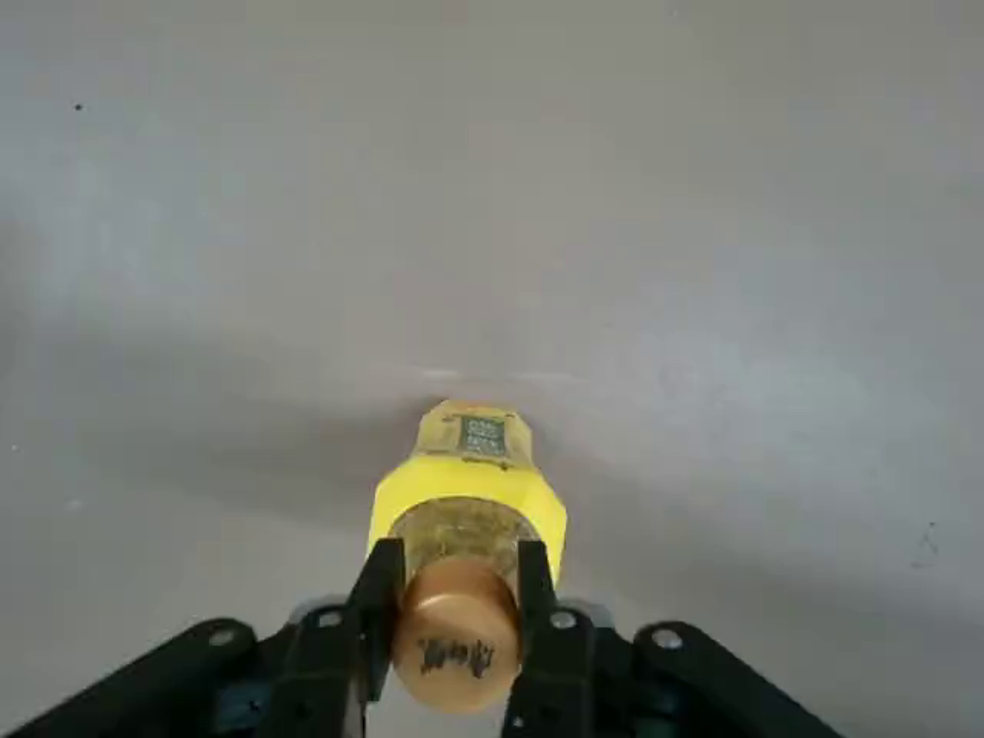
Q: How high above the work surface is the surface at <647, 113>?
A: Relative to the work surface, the height of the surface at <647, 113> is 0.0 cm.
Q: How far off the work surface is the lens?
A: The camera is 34.9 cm above the work surface.
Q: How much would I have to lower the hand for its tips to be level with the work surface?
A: The fingertips are 19.4 cm off the work surface.
